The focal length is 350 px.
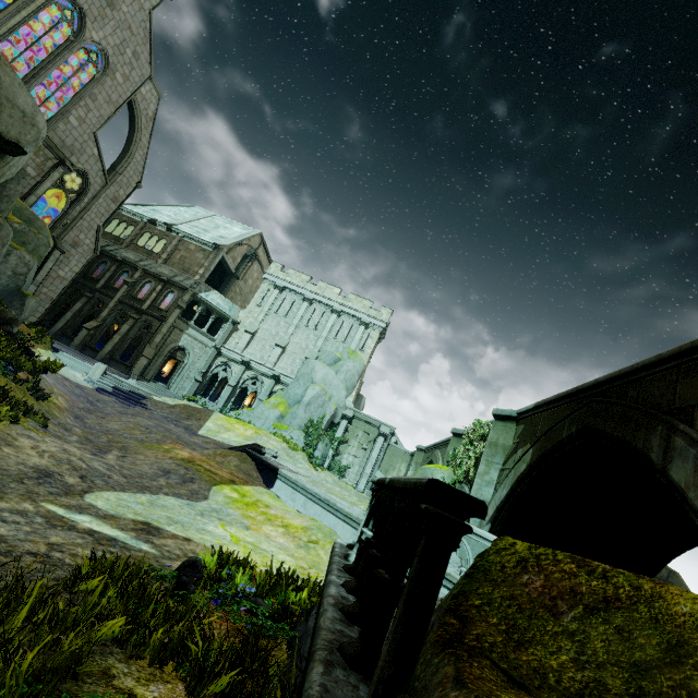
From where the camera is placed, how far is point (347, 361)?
3222 centimetres

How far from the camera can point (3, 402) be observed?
7309 mm

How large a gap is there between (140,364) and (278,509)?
79.6ft

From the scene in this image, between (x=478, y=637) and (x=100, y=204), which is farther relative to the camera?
(x=100, y=204)

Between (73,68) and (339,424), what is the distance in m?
34.0

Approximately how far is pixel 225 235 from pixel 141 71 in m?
14.4

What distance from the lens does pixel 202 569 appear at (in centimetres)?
436

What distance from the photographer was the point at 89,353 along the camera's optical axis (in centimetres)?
2948

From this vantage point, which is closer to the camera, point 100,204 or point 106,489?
point 106,489

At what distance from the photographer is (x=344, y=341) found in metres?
34.2

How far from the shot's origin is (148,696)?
85.0 inches

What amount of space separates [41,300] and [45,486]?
87.6ft

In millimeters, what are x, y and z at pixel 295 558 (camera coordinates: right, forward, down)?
(-1110, 7176, 4317)

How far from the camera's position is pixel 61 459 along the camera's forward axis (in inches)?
272

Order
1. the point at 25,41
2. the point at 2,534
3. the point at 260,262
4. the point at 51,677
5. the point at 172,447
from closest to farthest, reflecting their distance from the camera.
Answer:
the point at 51,677
the point at 2,534
the point at 172,447
the point at 25,41
the point at 260,262

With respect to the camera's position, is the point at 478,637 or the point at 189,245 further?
the point at 189,245

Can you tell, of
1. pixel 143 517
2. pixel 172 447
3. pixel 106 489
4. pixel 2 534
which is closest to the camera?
pixel 2 534

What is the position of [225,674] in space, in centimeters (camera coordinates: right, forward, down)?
(-84, 236, 220)

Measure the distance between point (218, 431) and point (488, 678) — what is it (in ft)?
75.7

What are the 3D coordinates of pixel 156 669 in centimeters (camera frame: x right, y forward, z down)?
(-136, 246, 225)

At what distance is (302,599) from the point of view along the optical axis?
14.8 feet

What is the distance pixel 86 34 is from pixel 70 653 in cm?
3194

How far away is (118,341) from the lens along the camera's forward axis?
29.5 m
